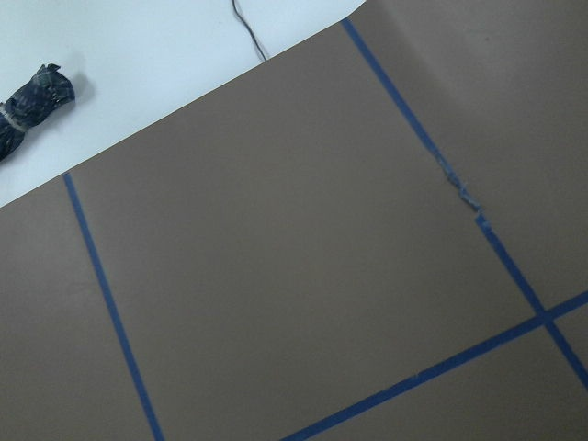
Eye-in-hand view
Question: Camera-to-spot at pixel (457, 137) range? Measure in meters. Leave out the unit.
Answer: 0.458

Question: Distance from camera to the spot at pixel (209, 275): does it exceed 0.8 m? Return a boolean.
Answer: false

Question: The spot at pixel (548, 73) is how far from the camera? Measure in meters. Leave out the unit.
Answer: 0.456

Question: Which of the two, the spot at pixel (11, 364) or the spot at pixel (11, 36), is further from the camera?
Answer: spot at pixel (11, 36)

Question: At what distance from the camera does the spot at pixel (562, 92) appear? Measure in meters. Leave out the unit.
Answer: 0.449

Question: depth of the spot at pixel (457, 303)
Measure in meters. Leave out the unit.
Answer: 0.420

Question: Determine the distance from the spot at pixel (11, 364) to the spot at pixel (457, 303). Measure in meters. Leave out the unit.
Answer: 0.503

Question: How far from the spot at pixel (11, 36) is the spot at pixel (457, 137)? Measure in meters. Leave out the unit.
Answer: 0.771

